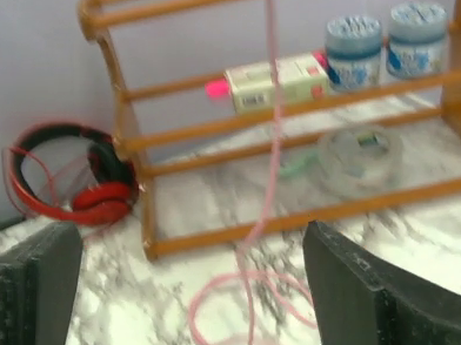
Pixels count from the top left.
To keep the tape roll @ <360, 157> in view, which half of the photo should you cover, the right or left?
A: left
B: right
A
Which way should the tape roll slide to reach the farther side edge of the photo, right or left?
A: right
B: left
B
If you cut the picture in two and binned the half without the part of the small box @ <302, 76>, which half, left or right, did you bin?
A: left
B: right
A
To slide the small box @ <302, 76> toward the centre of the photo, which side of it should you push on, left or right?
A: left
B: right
B
